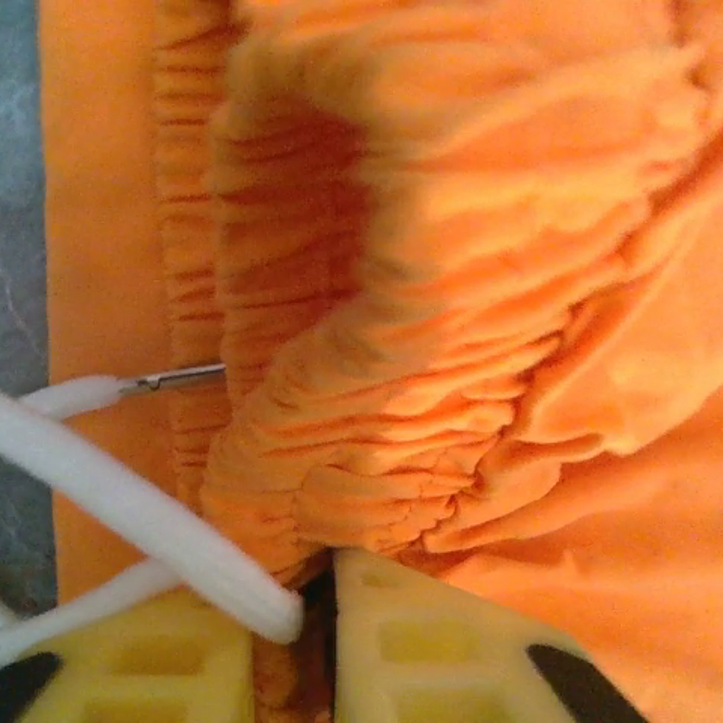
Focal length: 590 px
(1) Imagine showing someone this image flipped left-to-right; which object would they see farther left, the white drawstring seen at (36, 452) or the gathered waistband seen at (308, 452)?
(a) the gathered waistband
(b) the white drawstring
Solution: a
(2) After a 90-degree clockwise rotation of the image, is the gathered waistband seen at (308, 452) positioned above or below the white drawstring seen at (36, 452)?
(a) above
(b) below
Solution: b
